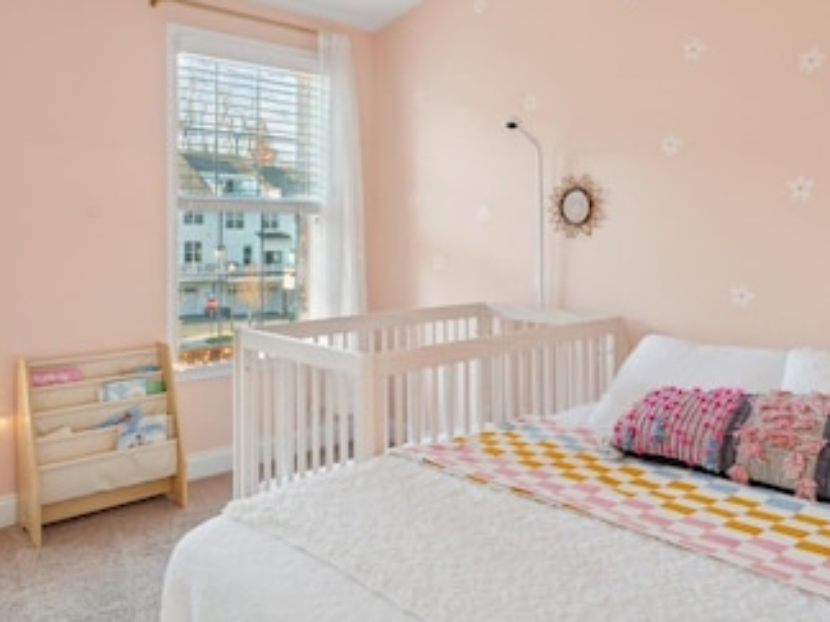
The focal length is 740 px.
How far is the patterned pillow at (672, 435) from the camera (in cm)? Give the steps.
Endpoints: (611, 430), (737, 430)
Actual size ≈ 32.9 cm
Size in the image = 737 − 611 = 126 px
Distance from the camera = focal length × actual size / size in the image = 740 × 32.9 / 126 = 193.2 cm
